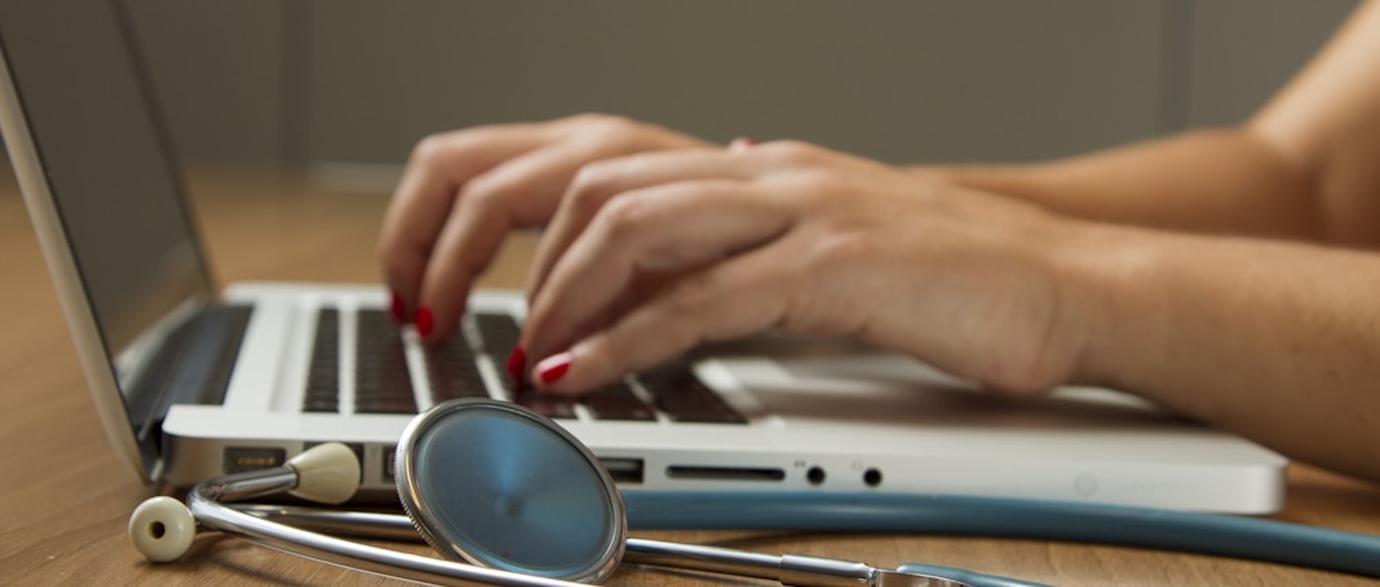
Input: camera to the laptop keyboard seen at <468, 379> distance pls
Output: 0.505 meters
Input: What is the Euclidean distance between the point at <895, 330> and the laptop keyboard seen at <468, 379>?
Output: 0.101 meters
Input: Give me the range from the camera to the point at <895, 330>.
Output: 0.486 meters
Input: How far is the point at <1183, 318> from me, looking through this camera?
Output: 0.486 meters
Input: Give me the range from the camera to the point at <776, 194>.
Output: 0.499 meters
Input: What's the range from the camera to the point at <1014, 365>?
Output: 0.490 meters
